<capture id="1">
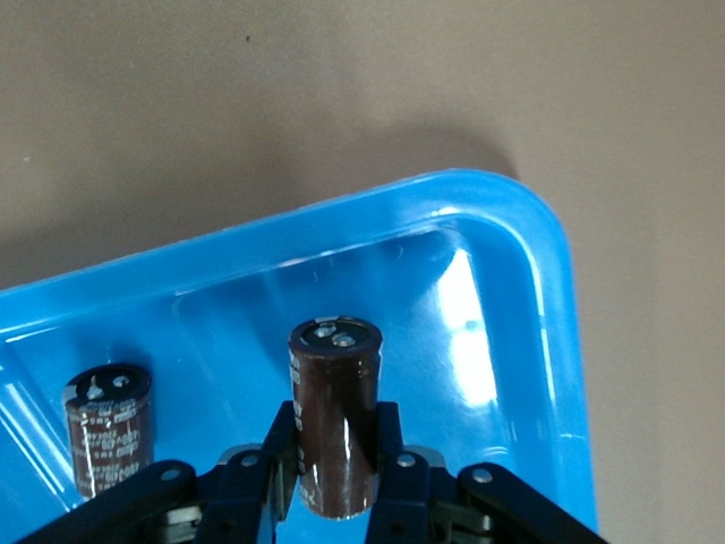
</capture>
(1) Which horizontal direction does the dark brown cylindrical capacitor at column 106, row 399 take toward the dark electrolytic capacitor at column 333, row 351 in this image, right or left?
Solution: right
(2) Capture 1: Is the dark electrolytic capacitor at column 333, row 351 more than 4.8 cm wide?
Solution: no
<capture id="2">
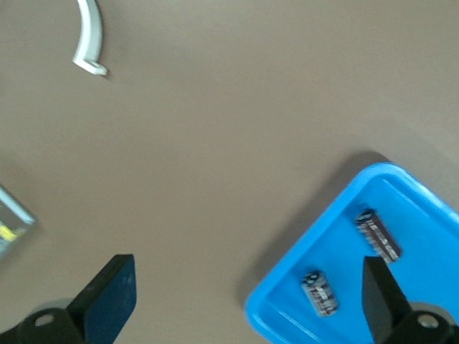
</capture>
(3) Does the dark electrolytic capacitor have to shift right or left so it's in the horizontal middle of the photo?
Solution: left
